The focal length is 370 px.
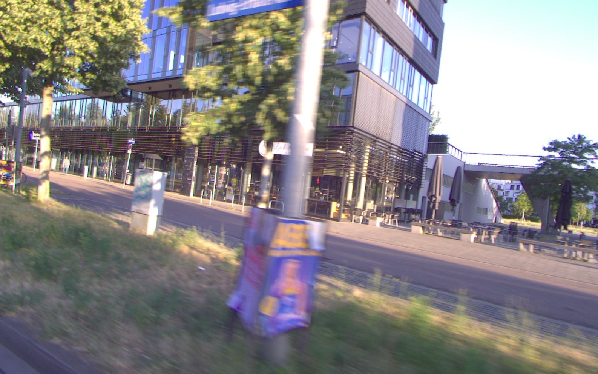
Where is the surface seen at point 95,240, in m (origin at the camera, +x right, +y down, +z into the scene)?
(-3.25, 0.83, 6.01)

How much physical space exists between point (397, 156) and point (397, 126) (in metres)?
1.96

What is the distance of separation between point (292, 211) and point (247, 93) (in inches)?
144

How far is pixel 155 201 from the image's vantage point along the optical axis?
858cm

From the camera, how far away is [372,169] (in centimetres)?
2182

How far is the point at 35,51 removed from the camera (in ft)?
33.3

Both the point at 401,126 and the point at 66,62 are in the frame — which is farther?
the point at 401,126

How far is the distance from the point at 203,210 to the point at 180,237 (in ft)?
35.7

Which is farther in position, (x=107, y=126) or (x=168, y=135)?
(x=107, y=126)

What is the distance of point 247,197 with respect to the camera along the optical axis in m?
24.6

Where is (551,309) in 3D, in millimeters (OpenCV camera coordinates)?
(4886, 2275, 7070)

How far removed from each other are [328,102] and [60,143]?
46.6 meters

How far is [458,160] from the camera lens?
122 feet

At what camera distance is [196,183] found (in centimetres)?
2808

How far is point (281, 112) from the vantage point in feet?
15.7

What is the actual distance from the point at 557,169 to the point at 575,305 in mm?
25192

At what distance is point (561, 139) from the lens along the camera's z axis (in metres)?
29.8

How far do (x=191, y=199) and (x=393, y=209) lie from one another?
13.9 meters

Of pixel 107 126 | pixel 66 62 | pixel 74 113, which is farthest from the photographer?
pixel 74 113

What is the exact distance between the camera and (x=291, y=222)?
9.09 feet

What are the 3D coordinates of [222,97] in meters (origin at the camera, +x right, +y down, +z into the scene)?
(-1.16, -1.31, 5.74)

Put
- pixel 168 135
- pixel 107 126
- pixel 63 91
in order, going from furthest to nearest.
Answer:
pixel 107 126 → pixel 168 135 → pixel 63 91

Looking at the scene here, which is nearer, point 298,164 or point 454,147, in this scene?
point 298,164
